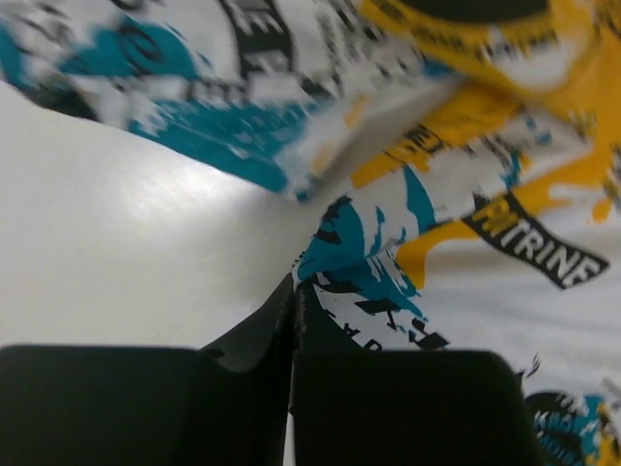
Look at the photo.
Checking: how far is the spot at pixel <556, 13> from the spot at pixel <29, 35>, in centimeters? 15.3 cm
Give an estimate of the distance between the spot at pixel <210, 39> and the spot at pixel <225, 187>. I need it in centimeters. 5.0 cm
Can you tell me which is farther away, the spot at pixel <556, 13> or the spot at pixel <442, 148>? The spot at pixel <442, 148>
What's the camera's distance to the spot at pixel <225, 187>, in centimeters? 14.7 cm
